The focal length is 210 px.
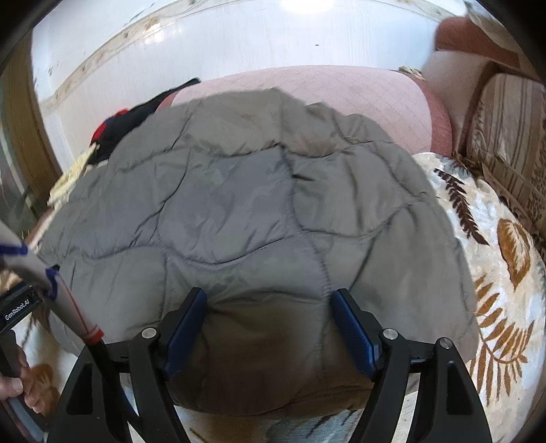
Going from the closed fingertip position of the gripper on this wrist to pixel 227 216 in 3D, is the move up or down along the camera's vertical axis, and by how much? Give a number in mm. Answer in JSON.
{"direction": "up", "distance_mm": 49}

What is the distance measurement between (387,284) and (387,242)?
28 millimetres

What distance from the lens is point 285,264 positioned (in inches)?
4.57

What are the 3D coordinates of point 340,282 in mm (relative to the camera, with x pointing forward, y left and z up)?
(112, -40, -26)

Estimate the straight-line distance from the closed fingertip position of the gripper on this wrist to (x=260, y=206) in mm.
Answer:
56

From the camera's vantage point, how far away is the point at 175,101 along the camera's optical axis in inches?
16.60

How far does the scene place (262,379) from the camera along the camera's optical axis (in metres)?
0.087

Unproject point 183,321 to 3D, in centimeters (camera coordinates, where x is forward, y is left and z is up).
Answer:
(7.9, 3.7, -3.7)

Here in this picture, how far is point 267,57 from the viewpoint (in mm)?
505

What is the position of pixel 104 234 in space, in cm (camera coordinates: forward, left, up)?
(12.5, 12.7, 0.0)

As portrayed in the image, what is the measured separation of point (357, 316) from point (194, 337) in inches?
2.95

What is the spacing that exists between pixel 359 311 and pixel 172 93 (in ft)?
2.197

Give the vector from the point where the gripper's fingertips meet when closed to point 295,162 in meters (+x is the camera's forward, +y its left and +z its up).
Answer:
(0.036, -0.020, 0.097)

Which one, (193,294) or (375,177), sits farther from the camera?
(375,177)

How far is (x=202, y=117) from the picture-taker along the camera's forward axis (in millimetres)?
177

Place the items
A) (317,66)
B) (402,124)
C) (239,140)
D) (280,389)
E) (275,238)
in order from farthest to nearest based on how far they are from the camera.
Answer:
(317,66) → (402,124) → (239,140) → (275,238) → (280,389)

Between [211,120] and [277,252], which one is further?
[211,120]

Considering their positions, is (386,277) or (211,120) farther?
(211,120)

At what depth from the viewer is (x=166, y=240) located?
0.127m

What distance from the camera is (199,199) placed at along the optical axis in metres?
0.141

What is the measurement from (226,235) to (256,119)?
12.5 centimetres

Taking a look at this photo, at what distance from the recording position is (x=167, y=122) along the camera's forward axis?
17.7 centimetres

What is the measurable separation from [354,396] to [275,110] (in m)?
0.237

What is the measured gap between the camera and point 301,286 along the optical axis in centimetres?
11.1

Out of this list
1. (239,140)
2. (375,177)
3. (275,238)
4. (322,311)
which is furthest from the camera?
(239,140)

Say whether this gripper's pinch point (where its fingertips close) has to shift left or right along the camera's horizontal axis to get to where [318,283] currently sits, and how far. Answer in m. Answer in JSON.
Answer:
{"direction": "right", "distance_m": 0.026}

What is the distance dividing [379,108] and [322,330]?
461mm
